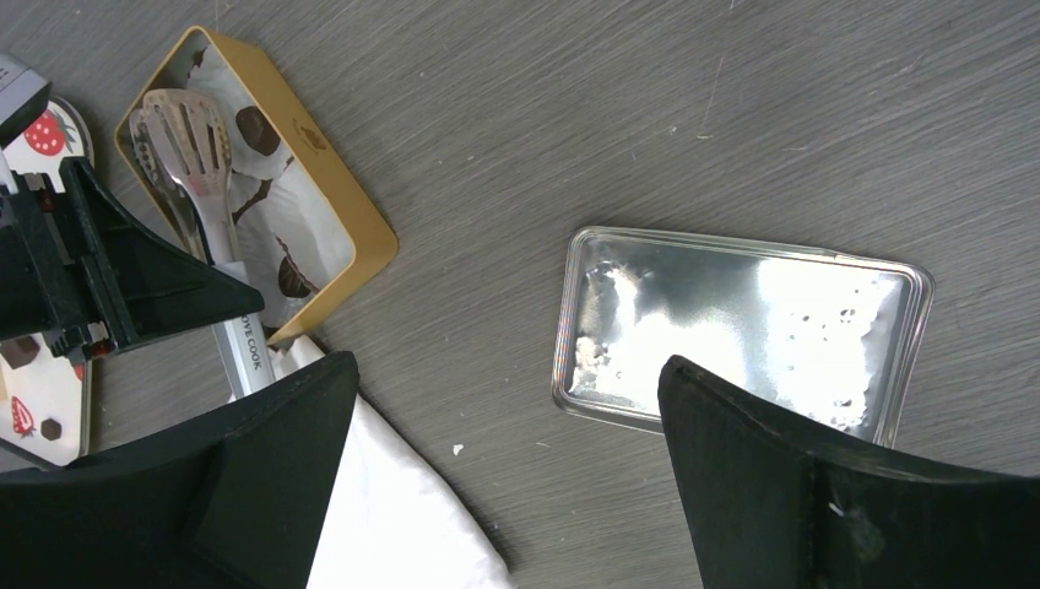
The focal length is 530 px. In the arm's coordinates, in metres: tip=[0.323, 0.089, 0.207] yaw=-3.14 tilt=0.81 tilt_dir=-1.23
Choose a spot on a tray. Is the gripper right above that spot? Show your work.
Tray: at (796, 318)
Where the gripper would land: (611, 292)
Gap right in the picture ≈ 0.106 m
Gap up in the picture ≈ -0.011 m
Picture right, in the arm's axes = (cos(yaw), sin(yaw)) = (cos(-3.14), sin(-3.14)) = (-1.000, -0.002)
Picture up, in the arm's axes = (-sin(yaw), cos(yaw)) = (0.002, -1.000)
Move = gap right · picture right + gap up · picture up = 0.106 · (-1.000, -0.002) + (-0.011) · (0.002, -1.000) = (-0.106, 0.011) m
New position = tip + move = (0.323, 0.089) + (-0.106, 0.011) = (0.217, 0.100) m
Length of the move = √((-0.106)² + 0.011²) = 0.107 m
Lined up (within 0.02 m)? 0.107 ≥ 0.02, so no
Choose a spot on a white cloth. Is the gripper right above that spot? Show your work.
White cloth: at (402, 540)
Where the gripper would land: (611, 292)
Gap right in the picture ≈ -0.144 m
Gap up in the picture ≈ -0.185 m
Picture right, in the arm's axes = (cos(yaw), sin(yaw)) = (cos(-3.14), sin(-3.14)) = (-1.000, -0.002)
Picture up, in the arm's axes = (-sin(yaw), cos(yaw)) = (0.002, -1.000)
Move = gap right · picture right + gap up · picture up = -0.144 · (-1.000, -0.002) + (-0.185) · (0.002, -1.000) = (0.144, 0.185) m
New position = tip + move = (0.323, 0.089) + (0.144, 0.185) = (0.467, 0.274) m
Length of the move = √(0.144² + 0.185²) = 0.234 m
Lined up (within 0.02 m)? 0.234 ≥ 0.02, so no
